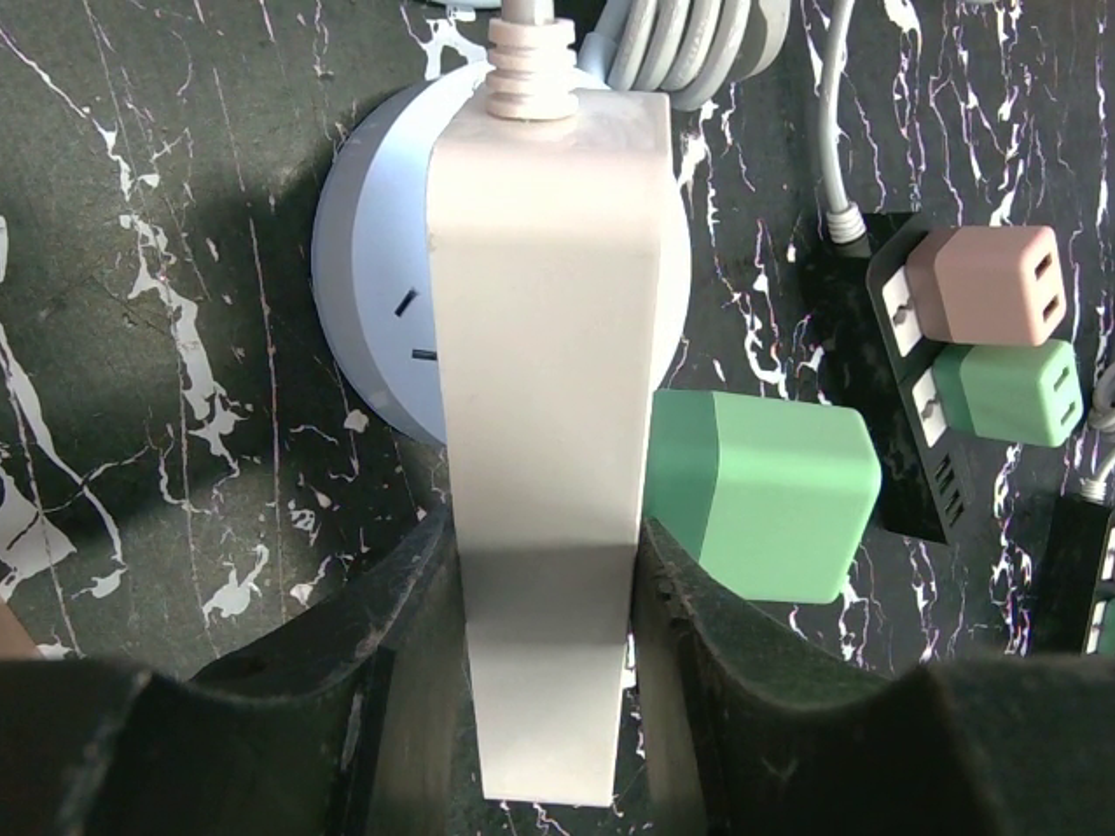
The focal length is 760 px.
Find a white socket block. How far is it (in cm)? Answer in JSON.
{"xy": [549, 191], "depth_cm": 9.2}
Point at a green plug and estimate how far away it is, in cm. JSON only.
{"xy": [1007, 385], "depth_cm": 29.5}
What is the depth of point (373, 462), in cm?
21.4
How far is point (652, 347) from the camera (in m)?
0.103
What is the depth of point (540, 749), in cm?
16.0
